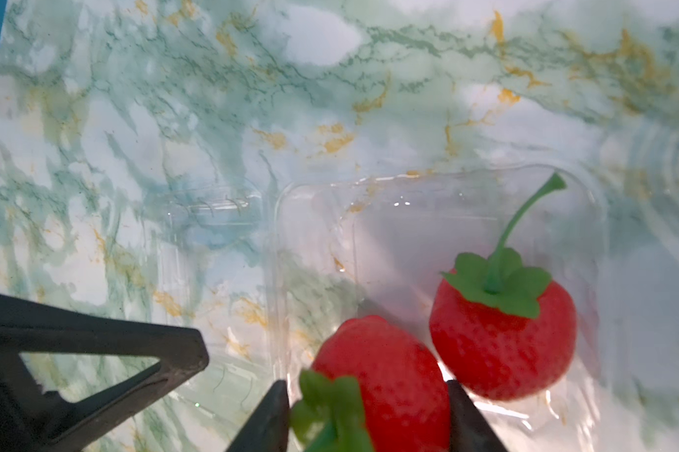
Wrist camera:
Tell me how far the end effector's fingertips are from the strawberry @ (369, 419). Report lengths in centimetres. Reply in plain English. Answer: Approximately 1.5 cm.
